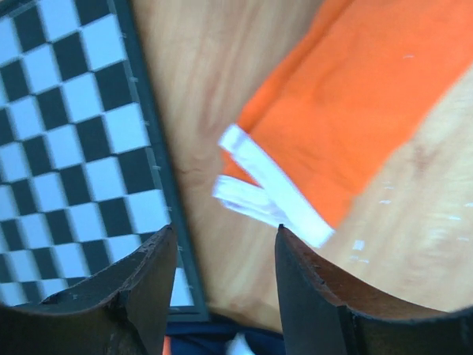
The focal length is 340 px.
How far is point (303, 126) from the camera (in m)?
0.235
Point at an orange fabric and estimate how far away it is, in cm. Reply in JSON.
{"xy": [342, 103], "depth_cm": 21.8}
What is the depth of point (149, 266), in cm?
9.6
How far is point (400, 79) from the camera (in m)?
0.204
